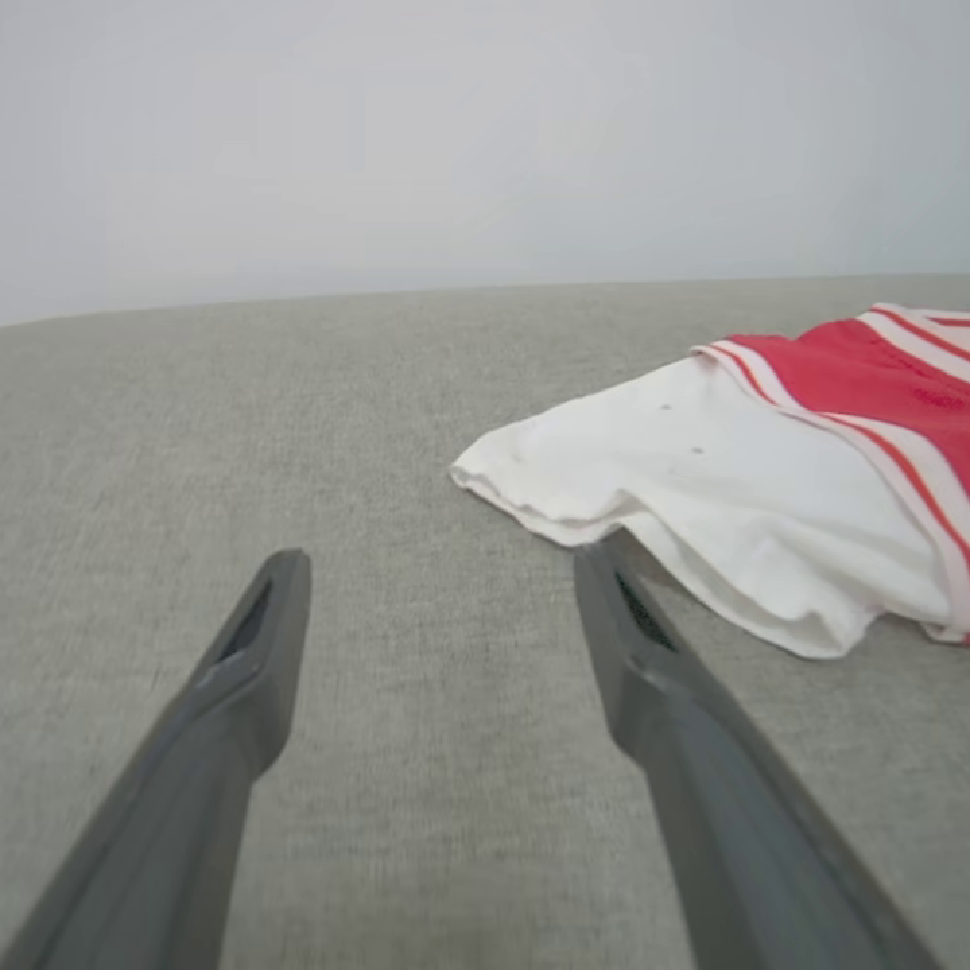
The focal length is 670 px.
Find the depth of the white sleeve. approximately 22.2 cm
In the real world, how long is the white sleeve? approximately 13.4 cm
